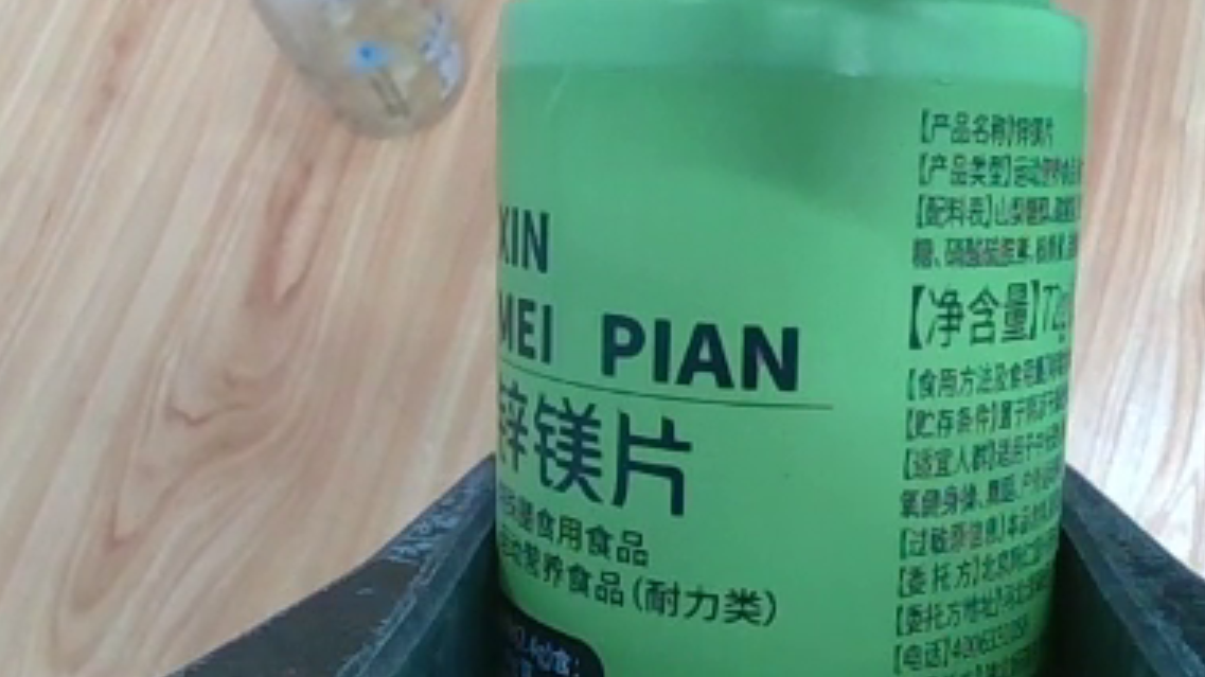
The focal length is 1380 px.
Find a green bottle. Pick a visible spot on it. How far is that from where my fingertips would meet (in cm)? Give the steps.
Where the fingertips would meet: pixel (781, 482), depth: about 14.9 cm
Green bottle: pixel (793, 103), depth: about 9.4 cm
Forward = object depth - fingertip depth = 9.4 - 14.9 = -5.5 cm
Right of the fingertips: about 0.1 cm
Down from the fingertips: about -3.2 cm
Distance = sqrt(forward^2 + right^2 + down^2) = sqrt((-5.5)^2 + 0.1^2 + (-3.2)^2) = 6.4 cm
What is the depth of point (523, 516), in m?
0.11
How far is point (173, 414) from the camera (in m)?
0.42
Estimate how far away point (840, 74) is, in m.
0.09
